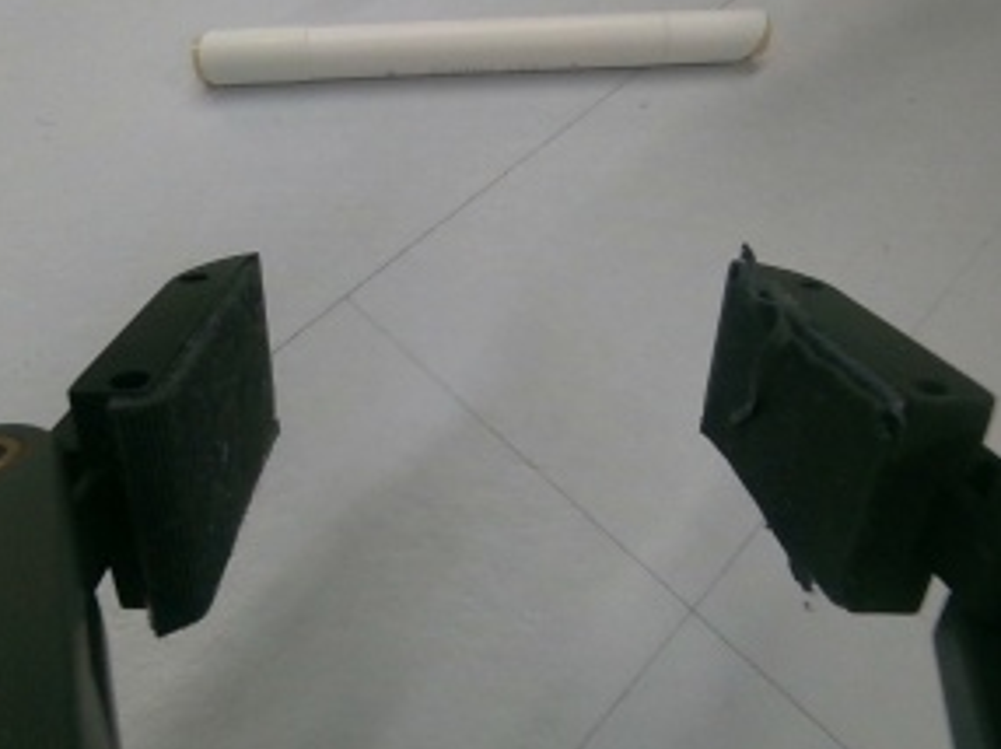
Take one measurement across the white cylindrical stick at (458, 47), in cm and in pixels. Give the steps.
Physical span ≈ 14.4 cm
Edge pixels: (194, 58), (767, 35)
Apparent span = √((767 − 194)² + (58 − 35)²) = 573 px
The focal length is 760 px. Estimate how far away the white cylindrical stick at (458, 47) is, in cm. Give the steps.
Depth = focal length × physical span ÷ apparent span = 760 × 14.4 ÷ 573 = 19.1 cm
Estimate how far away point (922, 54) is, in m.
0.206
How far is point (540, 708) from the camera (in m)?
0.126
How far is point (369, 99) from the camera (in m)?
0.190
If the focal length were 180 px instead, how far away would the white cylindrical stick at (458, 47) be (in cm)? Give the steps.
Depth = focal length × physical span ÷ apparent span = 180 × 14.4 ÷ 573 = 4.5 cm
